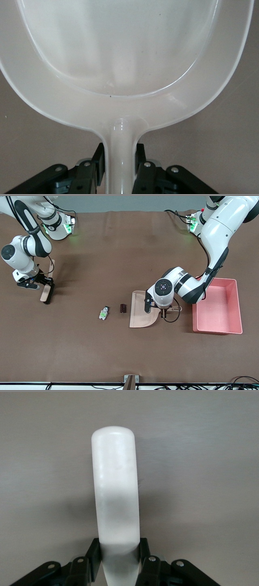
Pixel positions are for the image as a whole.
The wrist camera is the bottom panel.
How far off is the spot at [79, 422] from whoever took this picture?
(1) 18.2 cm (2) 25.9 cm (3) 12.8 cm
1

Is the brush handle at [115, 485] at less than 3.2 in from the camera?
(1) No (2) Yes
1

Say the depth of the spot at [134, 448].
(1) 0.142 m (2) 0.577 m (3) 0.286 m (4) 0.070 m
1

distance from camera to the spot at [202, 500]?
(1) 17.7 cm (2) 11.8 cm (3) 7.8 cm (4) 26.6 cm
1

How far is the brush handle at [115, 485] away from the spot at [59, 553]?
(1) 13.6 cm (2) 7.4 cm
1

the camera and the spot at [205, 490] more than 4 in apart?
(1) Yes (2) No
1

